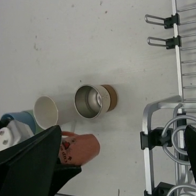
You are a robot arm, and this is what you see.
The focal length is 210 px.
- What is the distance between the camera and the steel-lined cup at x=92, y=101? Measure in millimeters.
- About 528 mm.
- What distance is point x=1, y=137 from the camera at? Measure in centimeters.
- About 27.6 cm.
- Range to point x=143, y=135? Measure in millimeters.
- About 222 mm.
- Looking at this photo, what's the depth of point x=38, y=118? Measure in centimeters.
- About 52.5 cm.
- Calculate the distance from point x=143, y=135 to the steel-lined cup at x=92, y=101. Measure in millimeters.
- About 314 mm.
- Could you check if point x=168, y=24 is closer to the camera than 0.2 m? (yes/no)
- No.
